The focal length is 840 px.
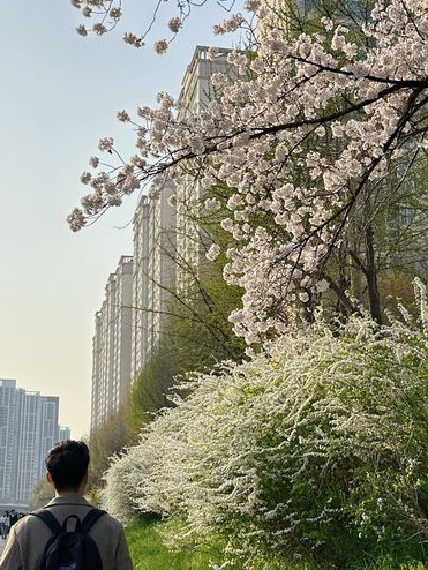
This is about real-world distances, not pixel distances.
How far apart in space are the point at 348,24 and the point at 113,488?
1240 cm

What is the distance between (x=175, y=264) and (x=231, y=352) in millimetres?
2937

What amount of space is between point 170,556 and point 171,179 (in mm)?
5757

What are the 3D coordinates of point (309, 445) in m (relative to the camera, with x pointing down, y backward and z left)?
(1.32, -6.86, -0.79)

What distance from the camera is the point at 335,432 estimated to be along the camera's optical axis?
21.8 feet

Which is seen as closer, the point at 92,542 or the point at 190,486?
the point at 92,542

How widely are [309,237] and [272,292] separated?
0.76 m

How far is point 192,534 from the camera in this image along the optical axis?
8394mm

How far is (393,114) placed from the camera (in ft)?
24.0

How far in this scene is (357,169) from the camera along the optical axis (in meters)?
7.70

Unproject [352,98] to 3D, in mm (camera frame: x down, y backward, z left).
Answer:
(-2815, -12672, -2094)

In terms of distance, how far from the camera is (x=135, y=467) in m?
19.2

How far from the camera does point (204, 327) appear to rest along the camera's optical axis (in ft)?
57.8

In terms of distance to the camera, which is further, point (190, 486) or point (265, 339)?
point (265, 339)

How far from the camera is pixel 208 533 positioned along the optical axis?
7653 millimetres

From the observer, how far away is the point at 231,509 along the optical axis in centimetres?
705

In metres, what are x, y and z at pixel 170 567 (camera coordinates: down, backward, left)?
(3.51, -10.43, 0.54)

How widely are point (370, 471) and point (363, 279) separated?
12434mm

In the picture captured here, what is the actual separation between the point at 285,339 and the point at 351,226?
403 centimetres

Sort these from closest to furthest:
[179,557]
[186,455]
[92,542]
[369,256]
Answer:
[92,542]
[186,455]
[179,557]
[369,256]

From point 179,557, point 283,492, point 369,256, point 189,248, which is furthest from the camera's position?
point 189,248

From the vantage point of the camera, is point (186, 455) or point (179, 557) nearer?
point (186, 455)

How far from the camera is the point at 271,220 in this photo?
14891 millimetres
